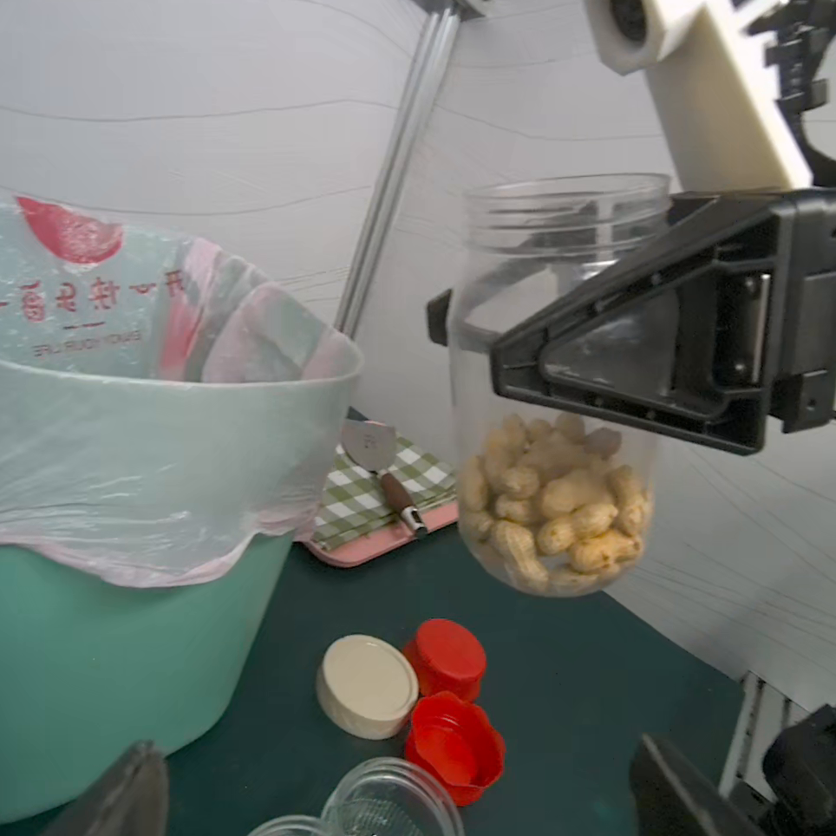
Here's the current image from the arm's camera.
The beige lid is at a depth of 45.4 cm.
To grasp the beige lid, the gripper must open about 7.6 cm.
